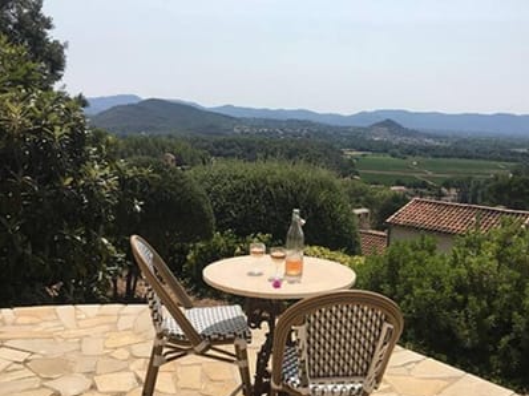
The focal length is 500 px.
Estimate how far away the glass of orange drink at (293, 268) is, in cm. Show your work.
Edge pixels: (294, 250), (293, 282)
True size ≈ 16.5 cm
Size in the image = √((294 - 293)² + (282 - 250)²) = 32 px
Distance = focal length · true size / size in the image = 500 · 16.5 / 32 = 257.8 cm
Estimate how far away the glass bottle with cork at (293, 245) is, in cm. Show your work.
Edge pixels: (296, 208), (293, 282)
True size ≈ 37.8 cm
Size in the image = √((296 - 293)² + (282 - 208)²) = 74 px
Distance = focal length · true size / size in the image = 500 · 37.8 / 74 = 255.4 cm
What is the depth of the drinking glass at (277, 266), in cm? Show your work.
Edge pixels: (277, 247), (277, 279)
True size ≈ 16.9 cm
Size in the image = 279 - 247 = 32 px
Distance = focal length · true size / size in the image = 500 · 16.9 / 32 = 264.1 cm
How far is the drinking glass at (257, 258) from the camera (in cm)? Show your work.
Edge pixels: (257, 240), (255, 276)
True size ≈ 20.0 cm
Size in the image = √((257 - 255)² + (276 - 240)²) = 36 px
Distance = focal length · true size / size in the image = 500 · 20.0 / 36 = 277.8 cm
